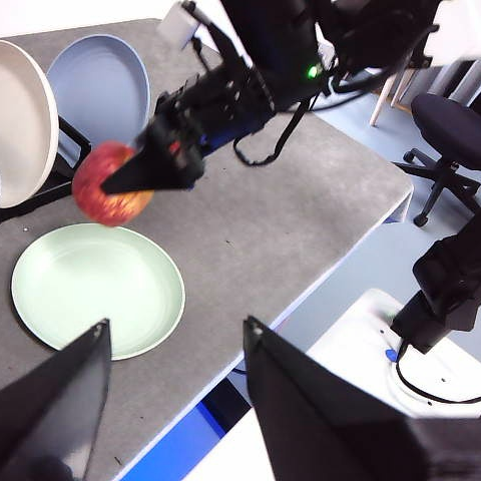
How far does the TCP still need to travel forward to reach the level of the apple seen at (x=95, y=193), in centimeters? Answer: 31.0 centimeters
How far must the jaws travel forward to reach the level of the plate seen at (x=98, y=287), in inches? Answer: 15.1 inches
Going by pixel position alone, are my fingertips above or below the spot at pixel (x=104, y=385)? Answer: above
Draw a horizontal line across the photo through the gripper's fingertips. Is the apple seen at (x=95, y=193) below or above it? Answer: above
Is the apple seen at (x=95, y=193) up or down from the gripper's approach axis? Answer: down
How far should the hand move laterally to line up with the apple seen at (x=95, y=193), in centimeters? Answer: 7.9 centimeters to the left
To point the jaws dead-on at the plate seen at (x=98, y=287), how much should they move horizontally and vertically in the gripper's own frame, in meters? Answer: 0.096 meters to the left, 0.174 meters down
